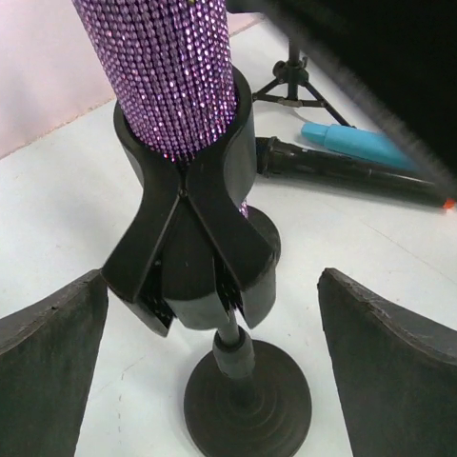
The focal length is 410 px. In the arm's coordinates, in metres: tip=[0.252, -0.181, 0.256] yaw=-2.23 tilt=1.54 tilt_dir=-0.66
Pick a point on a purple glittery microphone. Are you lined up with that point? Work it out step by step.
Purple glittery microphone: pixel (159, 38)
Spot straight below the gripper: (212, 281)
Offset right in the picture ≈ -0.003 m
Offset up in the picture ≈ 0.025 m
Picture right, in the arm's axes = (cos(yaw), sin(yaw)) = (cos(-2.23), sin(-2.23)) = (-0.612, -0.790)
Picture up, in the arm's axes = (-sin(yaw), cos(yaw)) = (0.790, -0.612)
Move = offset right · picture right + offset up · picture up = -0.003 · (-0.612, -0.790) + 0.025 · (0.790, -0.612) = (0.022, -0.013) m
New position = tip + move = (0.252, -0.181) + (0.022, -0.013) = (0.274, -0.194) m
Distance to move = √(0.022² + (-0.013)²) = 0.026 m
Lined up (within 0.02 m)? 0.026 ≥ 0.02, so no
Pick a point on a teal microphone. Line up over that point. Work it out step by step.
Teal microphone: pixel (364, 145)
Spot straight below the gripper: (212, 281)
Offset right in the picture ≈ 0.152 m
Offset up in the picture ≈ 0.305 m
Picture right, in the arm's axes = (cos(yaw), sin(yaw)) = (cos(-2.23), sin(-2.23)) = (-0.612, -0.790)
Picture up, in the arm's axes = (-sin(yaw), cos(yaw)) = (0.790, -0.612)
Move = offset right · picture right + offset up · picture up = 0.152 · (-0.612, -0.790) + 0.305 · (0.790, -0.612) = (0.148, -0.307) m
New position = tip + move = (0.252, -0.181) + (0.148, -0.307) = (0.400, -0.488) m
Distance to move = √(0.148² + (-0.307)²) = 0.341 m
Lined up before moving (within 0.02 m)? 0.341 ≥ 0.02, so no
